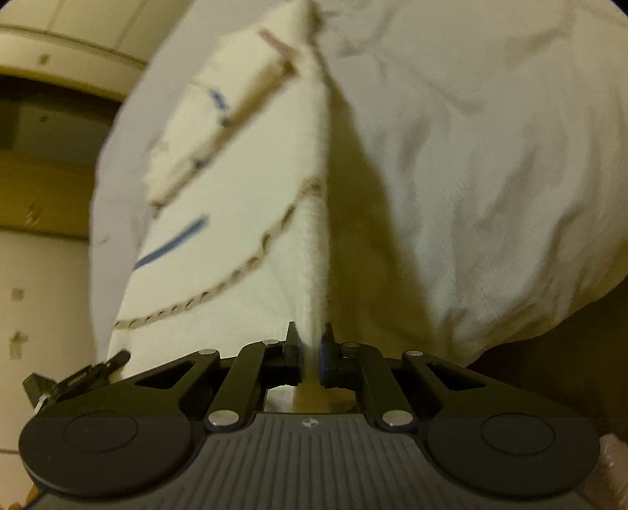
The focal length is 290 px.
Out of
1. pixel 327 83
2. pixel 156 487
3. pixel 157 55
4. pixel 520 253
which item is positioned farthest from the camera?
pixel 157 55

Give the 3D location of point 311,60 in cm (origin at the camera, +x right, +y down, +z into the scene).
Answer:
(-0.3, -25.5, 29.5)

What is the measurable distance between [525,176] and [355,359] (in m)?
0.18

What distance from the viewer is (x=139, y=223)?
602 mm

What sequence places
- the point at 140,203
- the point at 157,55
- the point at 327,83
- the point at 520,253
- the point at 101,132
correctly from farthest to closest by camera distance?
the point at 101,132, the point at 157,55, the point at 140,203, the point at 327,83, the point at 520,253

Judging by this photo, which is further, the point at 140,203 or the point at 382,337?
the point at 140,203

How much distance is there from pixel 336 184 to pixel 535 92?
0.20m

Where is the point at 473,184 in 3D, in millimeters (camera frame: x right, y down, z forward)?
(116, -61, 186)

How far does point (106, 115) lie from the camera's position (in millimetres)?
2098

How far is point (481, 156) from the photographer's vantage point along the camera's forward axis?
0.18 metres

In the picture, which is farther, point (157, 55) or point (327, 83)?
point (157, 55)

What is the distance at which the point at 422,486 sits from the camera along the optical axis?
37 mm

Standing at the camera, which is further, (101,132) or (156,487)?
(101,132)

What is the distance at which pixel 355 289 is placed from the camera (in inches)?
9.45

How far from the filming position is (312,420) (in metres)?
0.06

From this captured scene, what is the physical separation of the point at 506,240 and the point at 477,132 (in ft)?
0.28

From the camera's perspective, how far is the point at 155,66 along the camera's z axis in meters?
0.81

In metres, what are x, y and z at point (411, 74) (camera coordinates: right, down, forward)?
(0.093, -0.185, 0.224)

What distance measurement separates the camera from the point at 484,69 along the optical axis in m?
0.17

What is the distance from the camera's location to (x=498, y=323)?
0.637 ft

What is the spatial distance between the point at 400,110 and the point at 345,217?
0.11 m

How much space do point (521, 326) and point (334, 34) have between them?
39.7cm

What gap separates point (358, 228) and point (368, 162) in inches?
2.34
